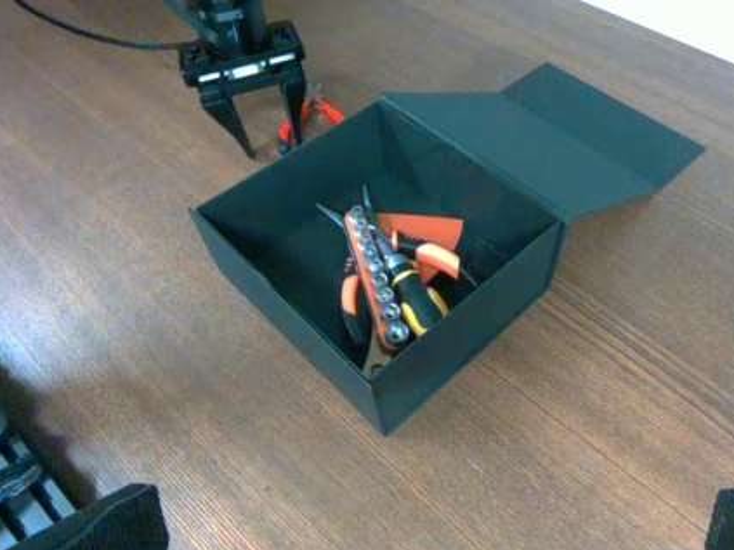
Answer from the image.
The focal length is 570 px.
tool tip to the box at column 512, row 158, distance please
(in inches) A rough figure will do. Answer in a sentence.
The box at column 512, row 158 lies roughly 16 inches from the fingertips.
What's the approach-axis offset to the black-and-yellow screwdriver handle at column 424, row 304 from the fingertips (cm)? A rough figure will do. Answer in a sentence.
Ignoring sideways offset, the black-and-yellow screwdriver handle at column 424, row 304 is ahead of the fingertips along the approach axis by 30 centimeters.
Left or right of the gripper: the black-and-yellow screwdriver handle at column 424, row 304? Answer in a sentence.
Relative to the gripper, the black-and-yellow screwdriver handle at column 424, row 304 is on the left.
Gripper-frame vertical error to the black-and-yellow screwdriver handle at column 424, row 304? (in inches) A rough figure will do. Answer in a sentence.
The up/down move of the end effector in its own frame that lines it up with the black-and-yellow screwdriver handle at column 424, row 304 is 4 inches down.
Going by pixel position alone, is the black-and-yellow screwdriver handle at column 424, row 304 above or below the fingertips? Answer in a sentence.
The black-and-yellow screwdriver handle at column 424, row 304 appears above the fingertips in the picture.
